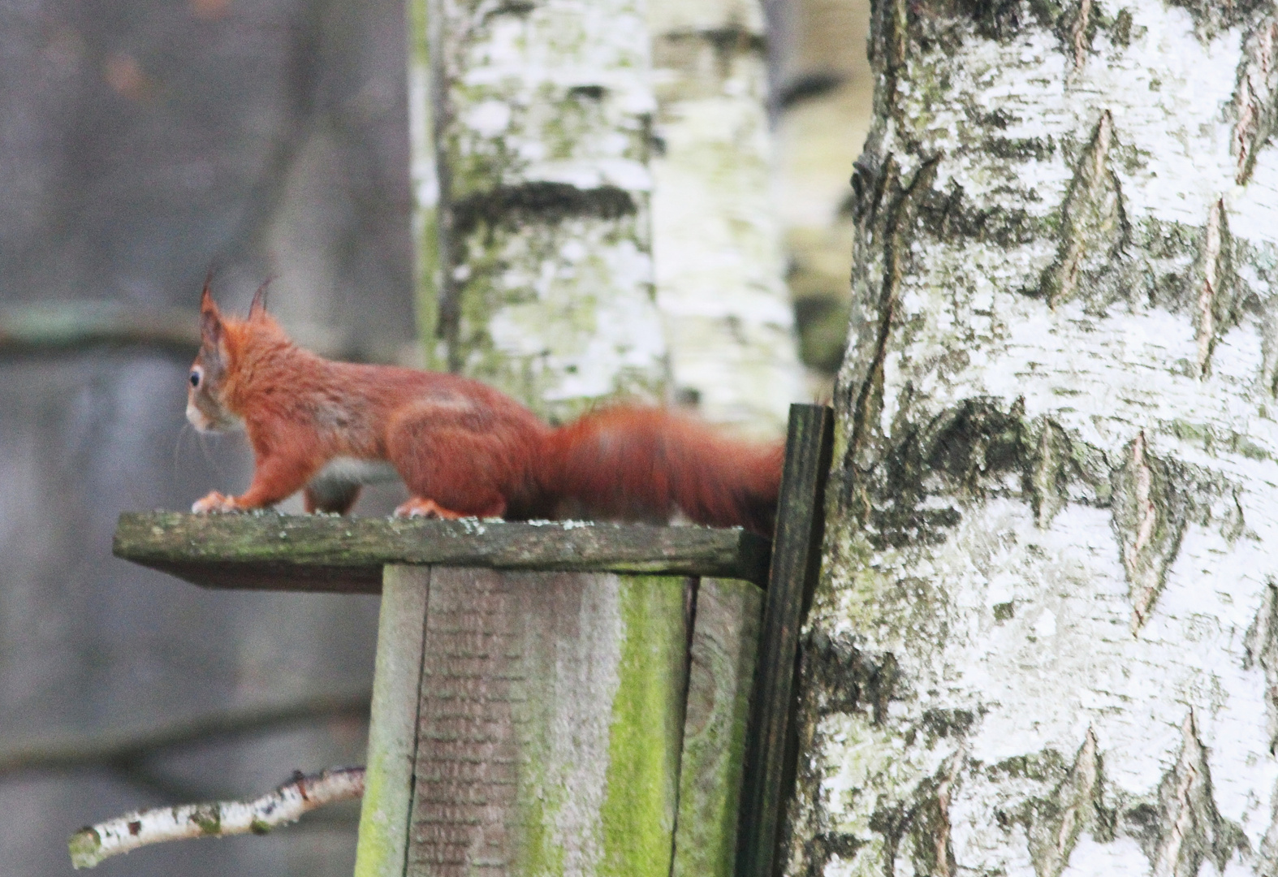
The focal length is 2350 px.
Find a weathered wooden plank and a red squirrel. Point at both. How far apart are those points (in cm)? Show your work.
Weathered wooden plank: pixel (420, 542), depth ≈ 121.3 cm
Red squirrel: pixel (458, 440), depth ≈ 133.0 cm
Gap in the image plane ≈ 5.4 cm
Depth gap = 133.0 - 121.3 = 11.7 cm
Straight-line distance = √(gap in the image plane² + depth gap²) = √(5.4² + 11.7²) = 12.9 cm
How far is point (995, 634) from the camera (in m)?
1.10
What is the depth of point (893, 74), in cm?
117.8
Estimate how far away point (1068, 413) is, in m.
1.11
